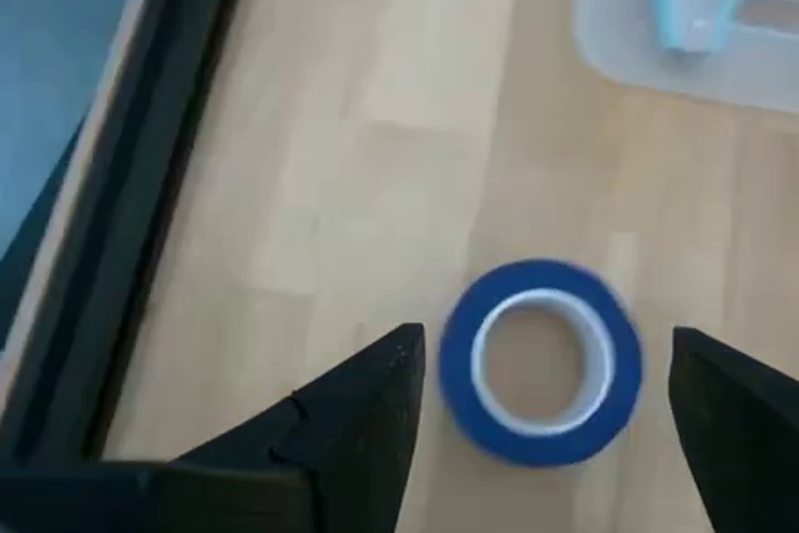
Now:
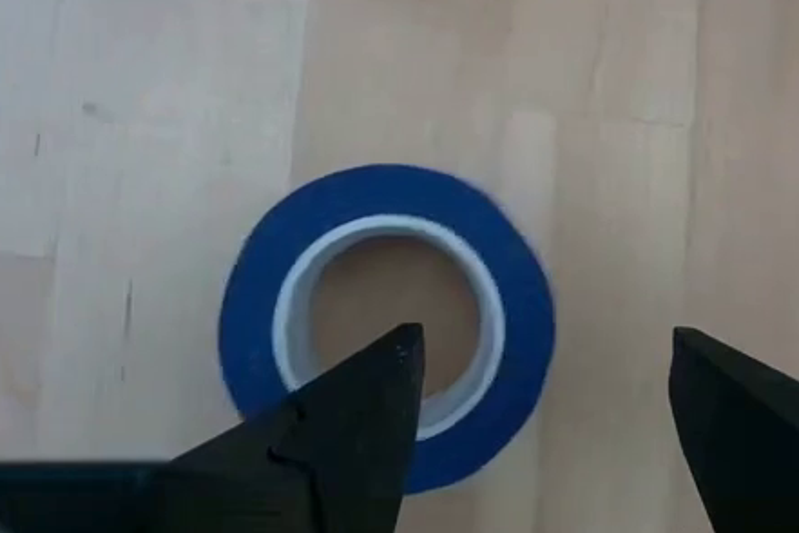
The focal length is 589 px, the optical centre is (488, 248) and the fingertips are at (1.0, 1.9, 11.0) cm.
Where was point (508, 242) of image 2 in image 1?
[612, 311]
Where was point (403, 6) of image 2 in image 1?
[547, 160]
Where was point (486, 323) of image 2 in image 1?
[596, 363]
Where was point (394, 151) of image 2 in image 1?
[540, 252]
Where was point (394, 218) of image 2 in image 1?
[549, 291]
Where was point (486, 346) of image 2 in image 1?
[596, 378]
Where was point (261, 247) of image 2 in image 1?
[468, 308]
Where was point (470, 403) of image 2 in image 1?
[588, 412]
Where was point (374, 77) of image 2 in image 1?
[526, 203]
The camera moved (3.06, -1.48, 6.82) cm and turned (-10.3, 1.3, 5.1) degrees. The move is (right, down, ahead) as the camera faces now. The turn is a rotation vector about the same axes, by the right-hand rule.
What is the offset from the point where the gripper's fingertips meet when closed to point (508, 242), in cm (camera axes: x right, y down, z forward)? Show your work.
In image 1: (612, 311)
Lens distortion: small
With the camera's turn undone = (612, 311) rotated by (10.3, -1.3, -5.1) degrees = (598, 194)
Parallax in x = 598 - 508 = 90 px
Pixels from centre = 598 - 488 = 110 px
Depth = (focal length * move right - pixels from centre * move ahead) / parallax = (589 * 3.06 - 110 * 6.82) / 90 = (1802.34 - 750.2) / 90 = 1052.14 / 90 = 11.7 cm
Right of the camera = (x - centre x) * depth / focal length = (508 - 488) * 11.7 / 589 = 0.4 cm
Down from the camera = (y - centre y) * depth / focal length = (242 - 248) * 11.7 / 589 = -0.1 cm
From the fingertips = (right, down, depth) - fingertips = (0.4, -0.1, 11.7) - (1.0, 1.9, 11.0) = (-0.6, -2.0, 0.7) cm
Would the fingertips close on that exact spot? maybe
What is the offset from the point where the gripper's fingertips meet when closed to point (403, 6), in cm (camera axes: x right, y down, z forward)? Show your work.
In image 1: (547, 160)
Lens distortion: small
With the camera's turn undone = (547, 160) rotated by (10.3, -1.3, -5.1) degrees = (523, 43)
Parallax in x = 523 - 403 = 120 px
Pixels from centre = 523 - 488 = 35 px
Depth = (focal length * move right - pixels from centre * move ahead) / parallax = (589 * 3.06 - 35 * 6.82) / 120 = (1802.34 - 238.7) / 120 = 1563.64 / 120 = 13.0 cm
Right of the camera = (x - centre x) * depth / focal length = (403 - 488) * 13.0 / 589 = -1.9 cm
Down from the camera = (y - centre y) * depth / focal length = (6 - 248) * 13.0 / 589 = -5.3 cm
From the fingertips = (right, down, depth) - fingertips = (-1.9, -5.3, 13.0) - (1.0, 1.9, 11.0) = (-2.9, -7.2, 2.0) cm
Would the fingertips close on that exact spot? no
